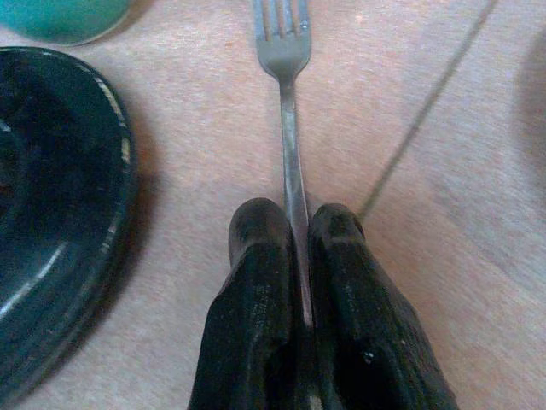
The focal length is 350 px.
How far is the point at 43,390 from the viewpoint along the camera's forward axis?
0.098 m

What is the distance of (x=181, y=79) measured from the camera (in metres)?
0.141

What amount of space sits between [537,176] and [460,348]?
5.8cm

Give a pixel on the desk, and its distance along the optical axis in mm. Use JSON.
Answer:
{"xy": [444, 172], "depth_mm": 108}

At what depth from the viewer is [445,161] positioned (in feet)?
0.359

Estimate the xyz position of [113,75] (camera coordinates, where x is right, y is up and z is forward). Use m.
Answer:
(-0.070, 0.057, 0.148)

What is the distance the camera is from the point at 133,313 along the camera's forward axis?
0.104 meters

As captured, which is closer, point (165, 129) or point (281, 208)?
point (281, 208)

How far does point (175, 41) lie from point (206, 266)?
106mm

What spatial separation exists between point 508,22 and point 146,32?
15.2 cm

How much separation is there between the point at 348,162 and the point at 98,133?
0.285 ft

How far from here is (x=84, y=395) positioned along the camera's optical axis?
96 millimetres

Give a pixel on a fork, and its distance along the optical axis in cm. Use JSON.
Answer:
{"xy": [288, 128], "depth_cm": 12.1}

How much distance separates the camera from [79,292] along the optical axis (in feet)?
0.315

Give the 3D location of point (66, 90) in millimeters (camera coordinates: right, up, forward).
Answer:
(-80, 44, 129)

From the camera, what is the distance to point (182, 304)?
4.03 inches

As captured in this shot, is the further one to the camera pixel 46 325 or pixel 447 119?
pixel 447 119

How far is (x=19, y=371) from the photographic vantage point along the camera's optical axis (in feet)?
0.297

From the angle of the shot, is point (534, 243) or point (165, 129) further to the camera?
point (165, 129)
